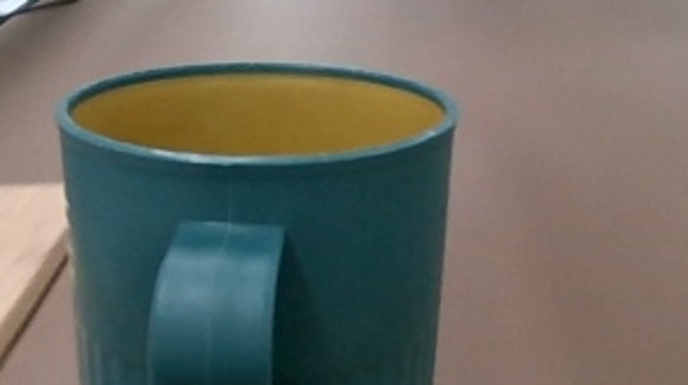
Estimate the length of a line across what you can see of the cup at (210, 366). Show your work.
Real size ≈ 6.7 cm
Opposite edges: (82, 377), (435, 347)
Size in pixels = √((435 − 82)² + (377 − 347)²) = 354 px
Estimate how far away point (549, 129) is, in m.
0.684
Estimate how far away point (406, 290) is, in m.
0.161
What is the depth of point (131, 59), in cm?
94.1
